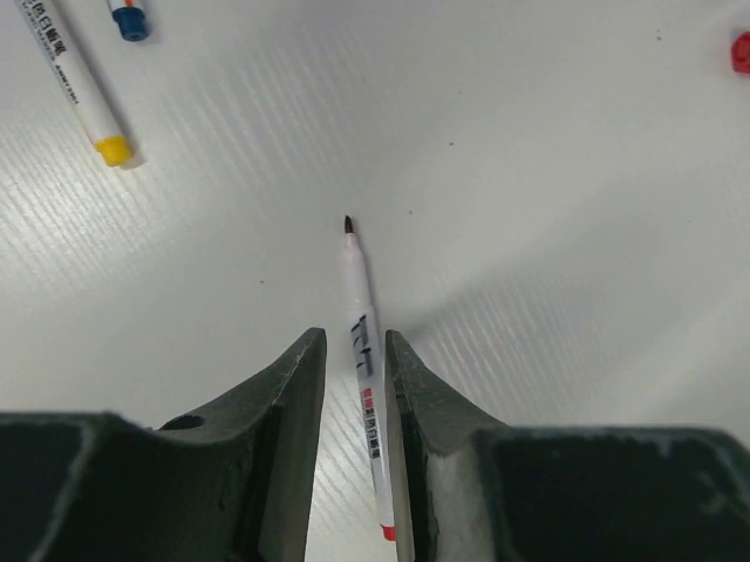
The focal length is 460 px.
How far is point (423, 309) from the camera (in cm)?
18.8
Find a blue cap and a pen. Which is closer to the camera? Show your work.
Blue cap: pixel (131, 20), depth ≈ 15.6 cm
Pen: pixel (366, 336), depth ≈ 18.4 cm
Comparison: 15.6 < 18.4
Answer: blue cap
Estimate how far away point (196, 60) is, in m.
0.166
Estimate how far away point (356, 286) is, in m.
0.183
